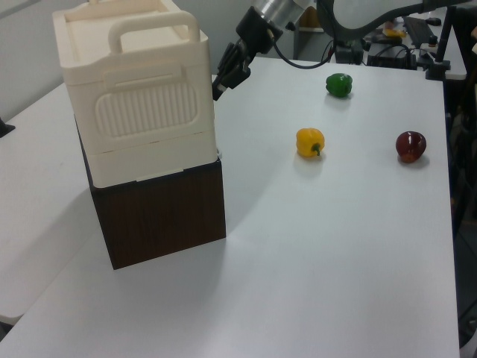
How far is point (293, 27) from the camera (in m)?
0.804
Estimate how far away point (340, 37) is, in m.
0.726
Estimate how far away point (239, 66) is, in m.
0.809
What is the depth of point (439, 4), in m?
0.699
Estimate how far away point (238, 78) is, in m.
0.833
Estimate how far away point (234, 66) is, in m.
0.847
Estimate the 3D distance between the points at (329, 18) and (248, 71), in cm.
17.5
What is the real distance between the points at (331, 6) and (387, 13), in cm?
8.7
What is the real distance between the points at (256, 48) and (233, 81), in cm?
7.6
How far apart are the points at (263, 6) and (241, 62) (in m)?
0.104
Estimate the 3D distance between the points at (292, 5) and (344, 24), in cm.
12.0
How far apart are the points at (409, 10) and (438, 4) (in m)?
0.046
